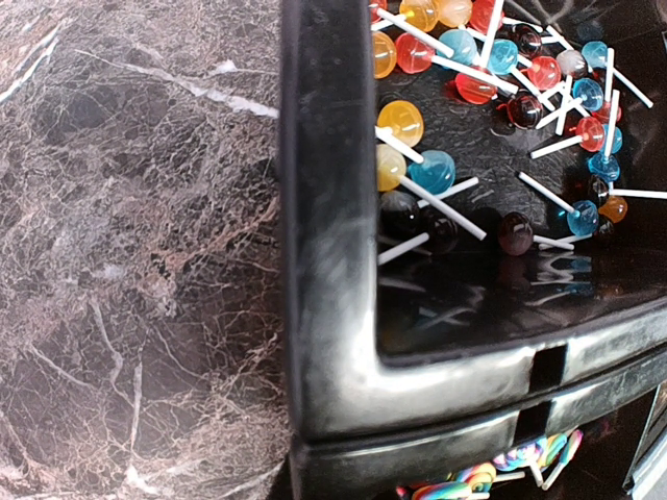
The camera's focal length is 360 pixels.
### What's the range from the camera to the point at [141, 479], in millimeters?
I'd say 132 mm.

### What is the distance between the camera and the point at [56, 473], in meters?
Its depth is about 0.123 m.

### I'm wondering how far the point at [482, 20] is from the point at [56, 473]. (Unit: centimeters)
~28.0 cm

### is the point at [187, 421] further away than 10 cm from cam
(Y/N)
Y

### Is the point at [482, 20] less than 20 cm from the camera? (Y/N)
Y

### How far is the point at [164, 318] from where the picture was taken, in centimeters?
Looks like 13.4 cm.

